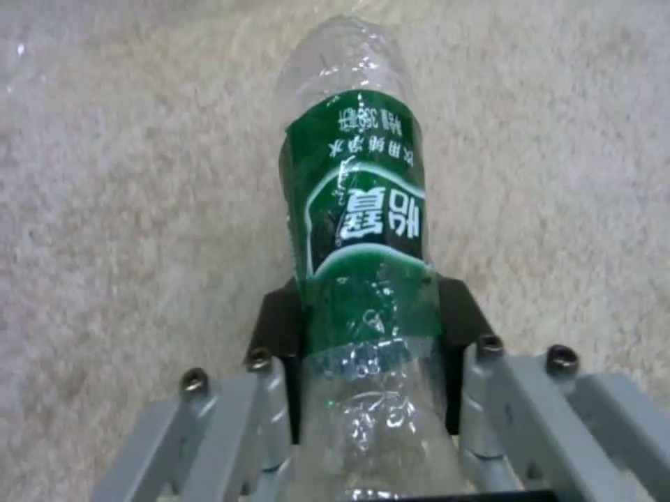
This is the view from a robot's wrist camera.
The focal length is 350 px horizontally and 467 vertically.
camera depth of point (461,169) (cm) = 18.2
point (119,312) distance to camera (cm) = 13.3
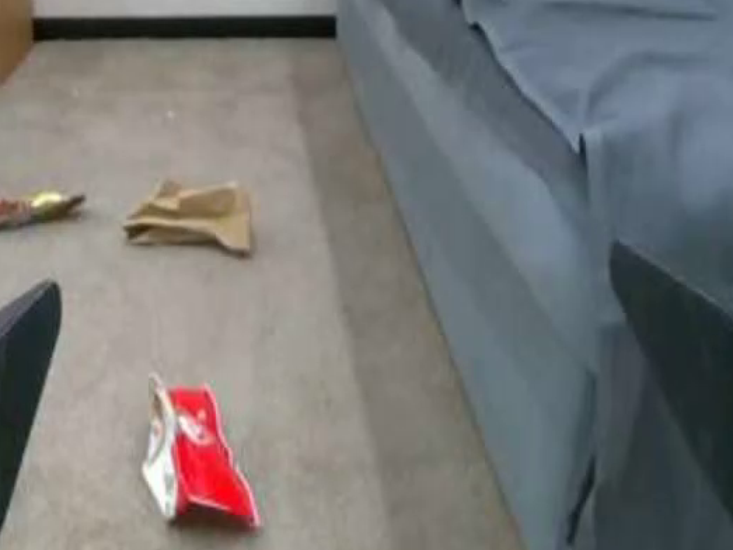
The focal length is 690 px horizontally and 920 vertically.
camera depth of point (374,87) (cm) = 111.8
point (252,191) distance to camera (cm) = 112.7
